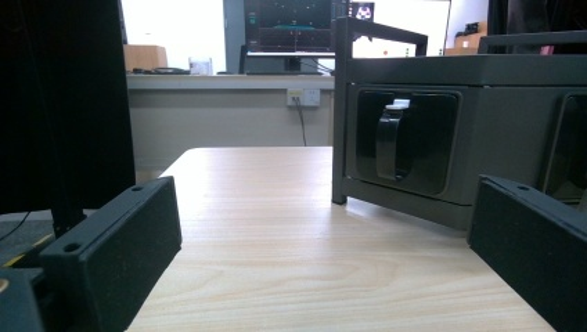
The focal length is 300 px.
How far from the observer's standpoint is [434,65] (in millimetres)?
184

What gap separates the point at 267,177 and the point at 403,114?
0.175 metres

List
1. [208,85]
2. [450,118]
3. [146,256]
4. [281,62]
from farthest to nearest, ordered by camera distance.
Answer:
[281,62]
[208,85]
[450,118]
[146,256]

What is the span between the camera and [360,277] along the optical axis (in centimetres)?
16.5

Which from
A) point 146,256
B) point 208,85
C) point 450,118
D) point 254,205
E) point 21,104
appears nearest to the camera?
point 146,256

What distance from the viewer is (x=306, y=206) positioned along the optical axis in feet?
0.840

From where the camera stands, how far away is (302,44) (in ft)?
5.985

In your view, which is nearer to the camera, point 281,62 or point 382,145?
point 382,145

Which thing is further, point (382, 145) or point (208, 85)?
point (208, 85)

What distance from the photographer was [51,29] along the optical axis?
106.3 cm

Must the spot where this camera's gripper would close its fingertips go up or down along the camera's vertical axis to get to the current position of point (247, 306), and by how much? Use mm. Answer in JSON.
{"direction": "down", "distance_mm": 59}

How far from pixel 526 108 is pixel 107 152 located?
1.281 metres

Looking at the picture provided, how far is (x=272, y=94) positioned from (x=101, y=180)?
2.897ft

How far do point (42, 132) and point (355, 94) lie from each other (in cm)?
124.0

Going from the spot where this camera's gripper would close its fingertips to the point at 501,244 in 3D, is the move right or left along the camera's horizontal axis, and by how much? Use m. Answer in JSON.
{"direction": "right", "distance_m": 0.047}

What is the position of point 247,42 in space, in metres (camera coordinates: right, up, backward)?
(-0.279, 0.748, -1.801)

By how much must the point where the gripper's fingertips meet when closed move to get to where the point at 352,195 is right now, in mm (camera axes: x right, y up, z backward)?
(38, -16, -133)

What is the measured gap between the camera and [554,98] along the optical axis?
6.95 inches

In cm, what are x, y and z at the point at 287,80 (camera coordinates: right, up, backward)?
(-3.3, 45.1, -158.0)

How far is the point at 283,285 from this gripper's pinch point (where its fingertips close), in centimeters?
7.3

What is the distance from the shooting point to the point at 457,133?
18.1cm

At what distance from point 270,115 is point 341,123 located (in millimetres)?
1427

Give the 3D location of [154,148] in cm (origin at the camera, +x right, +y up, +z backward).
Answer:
(-75.5, 9.8, -162.7)

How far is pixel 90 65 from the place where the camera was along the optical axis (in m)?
1.095

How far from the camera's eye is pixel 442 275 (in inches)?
6.59

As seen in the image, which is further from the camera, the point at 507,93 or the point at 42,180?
the point at 42,180

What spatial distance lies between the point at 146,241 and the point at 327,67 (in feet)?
6.499
